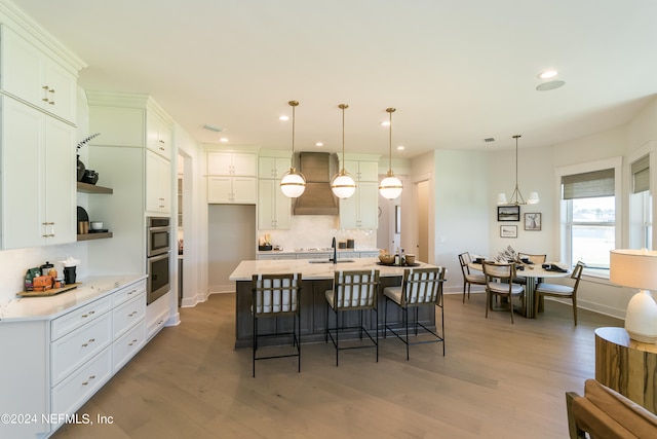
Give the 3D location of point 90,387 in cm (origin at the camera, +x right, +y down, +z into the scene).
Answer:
(-196, 138, 232)

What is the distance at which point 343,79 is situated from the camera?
2891mm

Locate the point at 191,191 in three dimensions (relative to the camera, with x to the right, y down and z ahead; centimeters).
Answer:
(-238, -48, 490)

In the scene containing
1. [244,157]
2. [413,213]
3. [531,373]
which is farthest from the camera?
[413,213]

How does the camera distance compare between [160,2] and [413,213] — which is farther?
[413,213]

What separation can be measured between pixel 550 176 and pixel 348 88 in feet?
15.9

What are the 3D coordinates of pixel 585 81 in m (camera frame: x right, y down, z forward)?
(2.69, -1.44, 2.95)

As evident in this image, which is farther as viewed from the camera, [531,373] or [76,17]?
[531,373]

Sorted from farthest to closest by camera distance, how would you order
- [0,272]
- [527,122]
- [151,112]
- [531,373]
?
[527,122] > [151,112] > [531,373] > [0,272]

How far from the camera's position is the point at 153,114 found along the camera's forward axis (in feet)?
11.3

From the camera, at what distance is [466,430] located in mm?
2074

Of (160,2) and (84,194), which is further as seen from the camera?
(84,194)

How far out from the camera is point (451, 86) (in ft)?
10.0

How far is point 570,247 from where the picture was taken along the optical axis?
529 centimetres

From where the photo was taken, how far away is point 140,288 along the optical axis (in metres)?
3.12

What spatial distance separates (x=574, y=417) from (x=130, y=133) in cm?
419

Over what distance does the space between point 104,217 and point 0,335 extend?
5.25 feet

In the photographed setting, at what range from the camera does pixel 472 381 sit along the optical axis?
8.83 feet

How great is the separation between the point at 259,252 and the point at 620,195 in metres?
6.13

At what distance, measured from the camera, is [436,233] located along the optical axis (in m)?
5.87

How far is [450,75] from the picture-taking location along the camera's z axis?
2.81 meters

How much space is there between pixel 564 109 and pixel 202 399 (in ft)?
17.4

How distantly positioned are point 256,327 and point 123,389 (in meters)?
1.26
